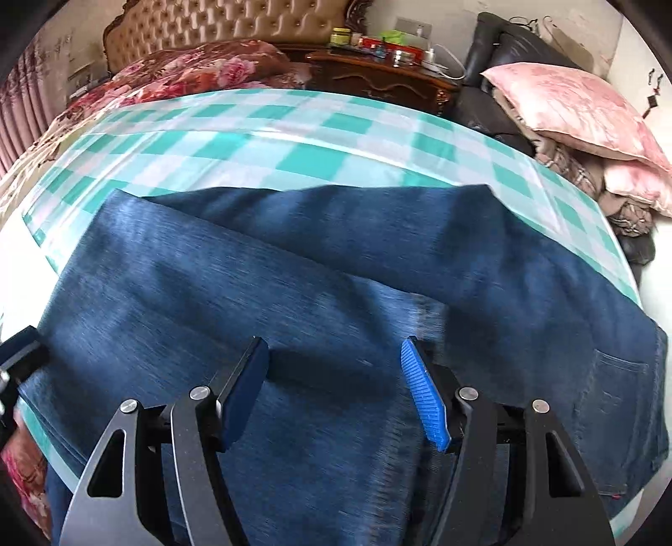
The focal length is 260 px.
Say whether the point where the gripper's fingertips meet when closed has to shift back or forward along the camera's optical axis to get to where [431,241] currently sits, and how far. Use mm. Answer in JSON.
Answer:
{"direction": "forward", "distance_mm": 24}

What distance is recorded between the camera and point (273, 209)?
0.544 ft

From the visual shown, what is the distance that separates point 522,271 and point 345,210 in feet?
0.436

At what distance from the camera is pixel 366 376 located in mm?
111

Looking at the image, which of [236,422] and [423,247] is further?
[423,247]

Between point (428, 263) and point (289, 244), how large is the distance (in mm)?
83

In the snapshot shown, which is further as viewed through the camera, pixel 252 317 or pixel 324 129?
pixel 324 129

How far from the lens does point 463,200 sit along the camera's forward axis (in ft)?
0.544

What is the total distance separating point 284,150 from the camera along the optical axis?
0.238 meters

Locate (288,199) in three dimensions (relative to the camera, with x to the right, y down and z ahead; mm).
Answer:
(-33, -55, 169)

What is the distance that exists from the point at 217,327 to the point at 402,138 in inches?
11.25

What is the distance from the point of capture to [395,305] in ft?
0.409

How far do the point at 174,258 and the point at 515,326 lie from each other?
0.211 metres

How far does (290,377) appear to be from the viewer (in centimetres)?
11.0

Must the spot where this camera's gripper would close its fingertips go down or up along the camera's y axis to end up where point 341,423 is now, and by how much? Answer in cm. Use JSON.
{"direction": "down", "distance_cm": 2.6}

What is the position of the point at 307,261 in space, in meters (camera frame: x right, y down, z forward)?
(-0.016, -0.010, 0.135)

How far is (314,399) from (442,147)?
31.1 cm

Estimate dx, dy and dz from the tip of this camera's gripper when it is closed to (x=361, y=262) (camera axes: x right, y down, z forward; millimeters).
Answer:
(13, -46, 18)

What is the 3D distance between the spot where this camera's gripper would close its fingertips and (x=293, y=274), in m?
0.045

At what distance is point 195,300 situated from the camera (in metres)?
0.123

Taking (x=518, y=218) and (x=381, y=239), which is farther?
(x=518, y=218)

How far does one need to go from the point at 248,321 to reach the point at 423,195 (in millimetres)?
138

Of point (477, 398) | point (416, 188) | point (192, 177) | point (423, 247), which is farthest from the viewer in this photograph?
point (192, 177)

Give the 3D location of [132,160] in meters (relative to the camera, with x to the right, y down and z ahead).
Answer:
(-0.275, -0.161, 0.239)

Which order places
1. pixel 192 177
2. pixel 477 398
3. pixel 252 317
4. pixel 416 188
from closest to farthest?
1. pixel 477 398
2. pixel 252 317
3. pixel 416 188
4. pixel 192 177

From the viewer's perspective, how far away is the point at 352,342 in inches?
4.70

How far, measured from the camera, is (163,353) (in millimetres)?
107
